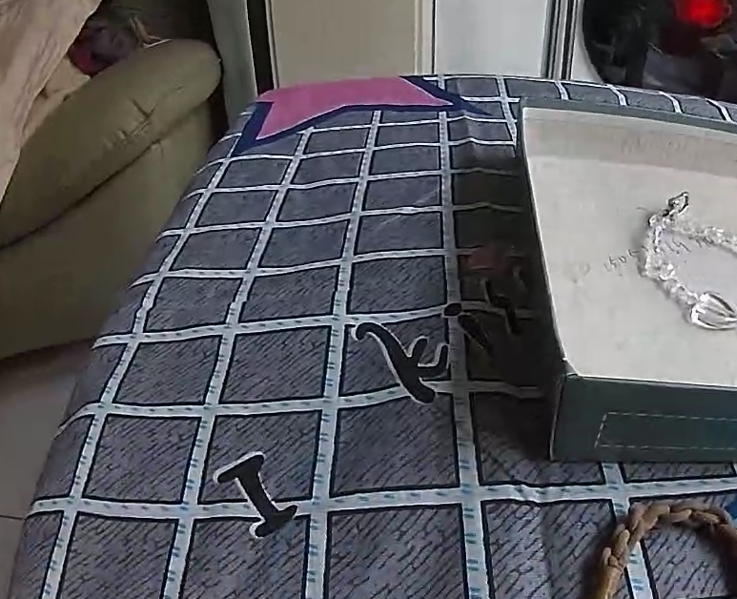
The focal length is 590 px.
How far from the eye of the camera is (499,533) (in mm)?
142

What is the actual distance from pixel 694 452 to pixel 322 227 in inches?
7.58

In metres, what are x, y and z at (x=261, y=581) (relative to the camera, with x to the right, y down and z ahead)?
(-0.031, 0.073, 0.143)

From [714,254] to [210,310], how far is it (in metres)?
0.216

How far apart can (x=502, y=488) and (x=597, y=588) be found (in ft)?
0.131

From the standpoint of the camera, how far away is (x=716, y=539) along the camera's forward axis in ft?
0.426

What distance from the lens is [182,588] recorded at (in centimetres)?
14.5

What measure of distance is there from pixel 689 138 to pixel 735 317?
0.465ft

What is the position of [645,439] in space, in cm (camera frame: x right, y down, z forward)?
(7.6, 3.7, 14.5)

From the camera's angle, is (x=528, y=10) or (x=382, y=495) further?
(x=528, y=10)

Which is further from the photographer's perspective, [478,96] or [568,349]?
[478,96]

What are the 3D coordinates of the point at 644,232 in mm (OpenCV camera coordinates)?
(121, -35, 244)

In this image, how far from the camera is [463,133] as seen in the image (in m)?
0.348

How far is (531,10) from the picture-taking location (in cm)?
115.3

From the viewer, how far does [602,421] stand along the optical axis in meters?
0.143

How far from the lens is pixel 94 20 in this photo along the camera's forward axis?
35.33 inches

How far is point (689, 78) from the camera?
1.113 m

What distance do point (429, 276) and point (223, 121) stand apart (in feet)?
3.410

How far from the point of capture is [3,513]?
820 mm

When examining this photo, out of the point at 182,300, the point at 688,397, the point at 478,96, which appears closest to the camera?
the point at 688,397

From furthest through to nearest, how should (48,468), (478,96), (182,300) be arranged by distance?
1. (478,96)
2. (182,300)
3. (48,468)

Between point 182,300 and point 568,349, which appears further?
point 182,300

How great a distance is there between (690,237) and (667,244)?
15 millimetres
